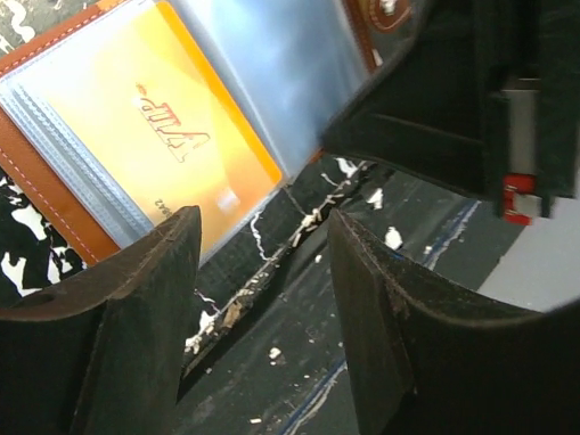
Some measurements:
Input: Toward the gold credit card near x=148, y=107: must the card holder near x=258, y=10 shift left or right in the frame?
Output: left
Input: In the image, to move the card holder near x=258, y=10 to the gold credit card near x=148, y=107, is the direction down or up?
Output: down
